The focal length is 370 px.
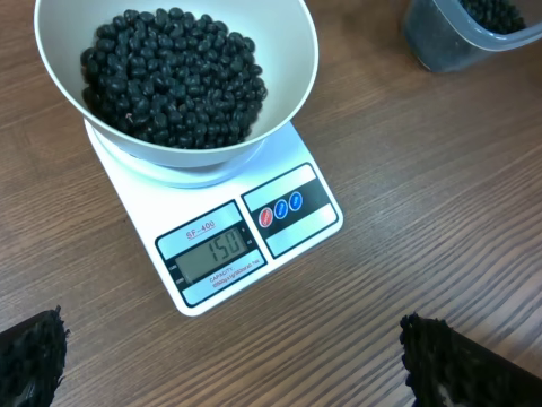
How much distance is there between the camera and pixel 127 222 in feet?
0.890

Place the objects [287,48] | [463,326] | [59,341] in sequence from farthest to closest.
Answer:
1. [463,326]
2. [287,48]
3. [59,341]

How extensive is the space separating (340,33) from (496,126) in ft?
0.649

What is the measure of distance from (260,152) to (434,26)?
0.732ft

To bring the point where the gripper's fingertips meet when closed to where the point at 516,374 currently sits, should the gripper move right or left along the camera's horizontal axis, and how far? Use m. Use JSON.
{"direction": "right", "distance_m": 0.052}

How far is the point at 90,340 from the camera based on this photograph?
242 millimetres

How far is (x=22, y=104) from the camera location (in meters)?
0.272

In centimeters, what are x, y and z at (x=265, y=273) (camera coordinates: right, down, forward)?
(-0.4, 5.2, 27.7)

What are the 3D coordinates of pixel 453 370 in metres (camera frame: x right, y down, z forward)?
(0.039, 0.036, 0.082)

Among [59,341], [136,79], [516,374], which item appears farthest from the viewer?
[136,79]

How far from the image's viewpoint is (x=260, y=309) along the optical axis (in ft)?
0.928

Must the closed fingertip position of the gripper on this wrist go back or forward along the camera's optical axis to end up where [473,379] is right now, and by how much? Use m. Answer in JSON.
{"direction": "back", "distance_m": 0.020}

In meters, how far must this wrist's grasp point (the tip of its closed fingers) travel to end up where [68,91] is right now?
0.173

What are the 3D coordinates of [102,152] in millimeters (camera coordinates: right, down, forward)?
(-123, -37, 258)

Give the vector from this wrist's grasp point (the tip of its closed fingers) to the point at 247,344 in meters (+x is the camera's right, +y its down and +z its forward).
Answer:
(-0.010, 0.071, 0.178)

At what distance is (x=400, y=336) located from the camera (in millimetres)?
311

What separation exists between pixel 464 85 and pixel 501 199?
0.132 m

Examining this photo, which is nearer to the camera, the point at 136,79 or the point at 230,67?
the point at 136,79

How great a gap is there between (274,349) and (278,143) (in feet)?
0.530

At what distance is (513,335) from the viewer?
0.344m

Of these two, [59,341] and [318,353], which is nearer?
[59,341]

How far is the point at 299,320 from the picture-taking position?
0.290 meters

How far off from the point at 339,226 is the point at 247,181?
8.4cm

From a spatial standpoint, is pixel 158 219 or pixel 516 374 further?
pixel 158 219

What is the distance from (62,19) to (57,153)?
100 mm

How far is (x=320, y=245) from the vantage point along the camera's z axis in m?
0.312

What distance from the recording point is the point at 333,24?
0.390m
